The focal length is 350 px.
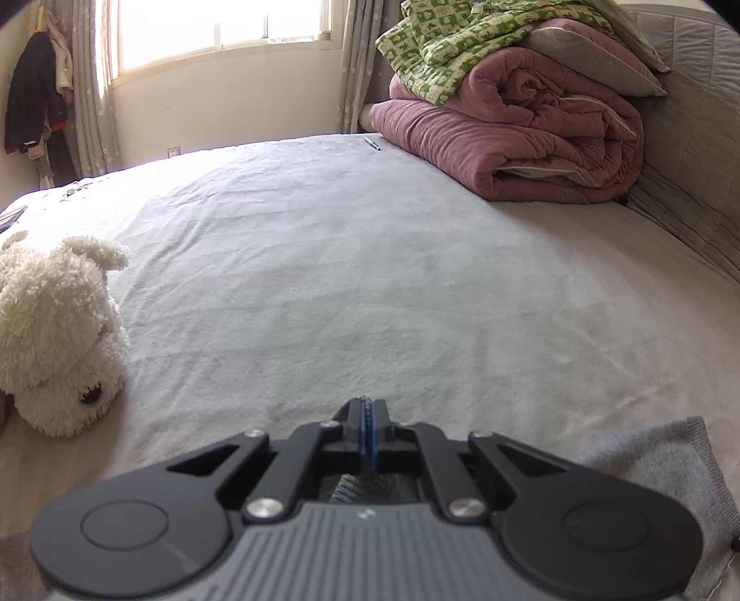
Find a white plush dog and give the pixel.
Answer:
(60, 333)

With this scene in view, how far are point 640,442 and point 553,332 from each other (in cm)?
12.5

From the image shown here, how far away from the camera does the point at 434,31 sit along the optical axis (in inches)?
22.16

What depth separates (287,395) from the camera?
0.22 metres

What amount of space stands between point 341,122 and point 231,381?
6.190 feet

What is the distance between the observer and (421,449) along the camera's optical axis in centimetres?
8.8

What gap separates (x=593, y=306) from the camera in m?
0.30

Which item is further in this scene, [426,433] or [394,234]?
[394,234]

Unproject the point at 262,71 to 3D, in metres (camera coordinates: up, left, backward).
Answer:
(1.444, 0.586, -1.519)

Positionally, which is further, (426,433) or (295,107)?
(295,107)

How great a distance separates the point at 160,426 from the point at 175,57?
2192mm

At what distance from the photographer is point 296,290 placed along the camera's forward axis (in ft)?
1.03

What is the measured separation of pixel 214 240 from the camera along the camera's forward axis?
15.57 inches

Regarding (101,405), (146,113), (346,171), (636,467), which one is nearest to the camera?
(636,467)

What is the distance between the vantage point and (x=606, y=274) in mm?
359

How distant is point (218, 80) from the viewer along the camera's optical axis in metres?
1.48

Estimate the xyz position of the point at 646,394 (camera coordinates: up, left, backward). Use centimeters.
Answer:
(-5.8, -23.4, -21.3)

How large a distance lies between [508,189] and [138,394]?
0.59 m
